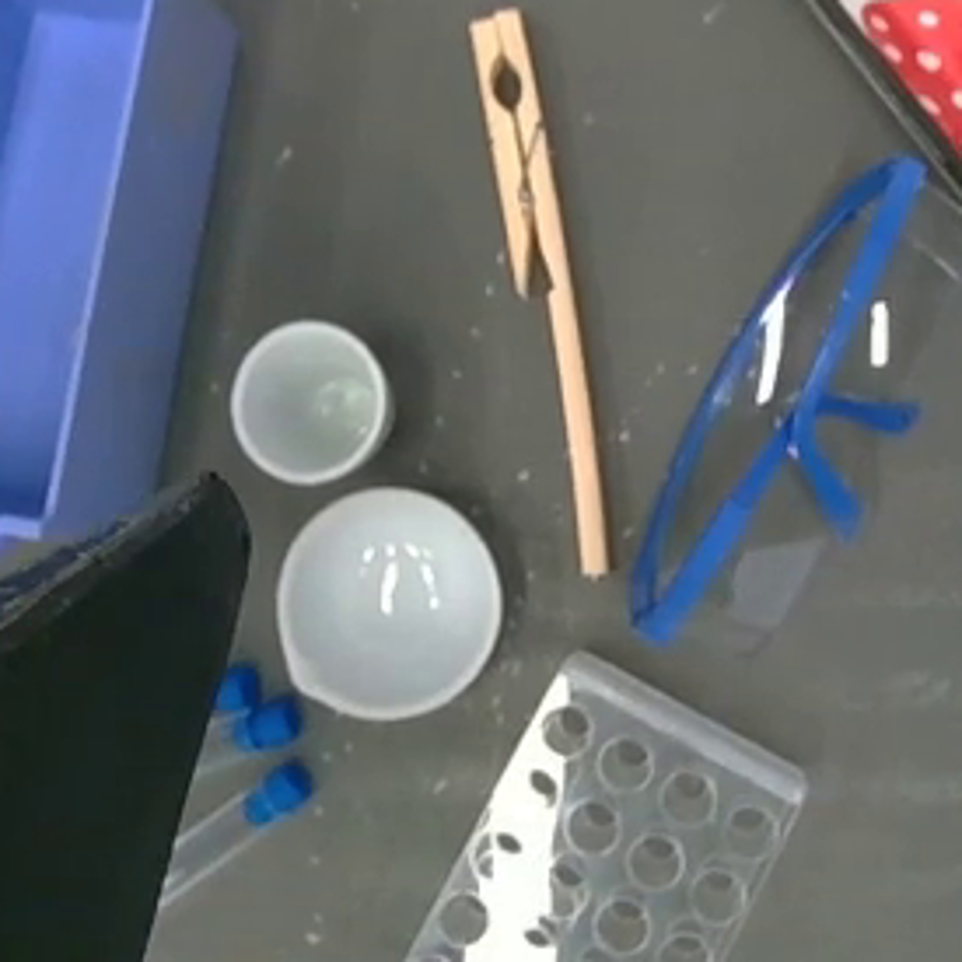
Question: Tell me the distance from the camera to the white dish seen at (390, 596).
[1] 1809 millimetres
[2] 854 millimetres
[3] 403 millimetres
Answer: 3

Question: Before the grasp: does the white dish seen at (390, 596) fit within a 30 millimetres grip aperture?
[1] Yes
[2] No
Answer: 2

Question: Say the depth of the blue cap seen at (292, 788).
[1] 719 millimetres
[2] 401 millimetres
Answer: 2

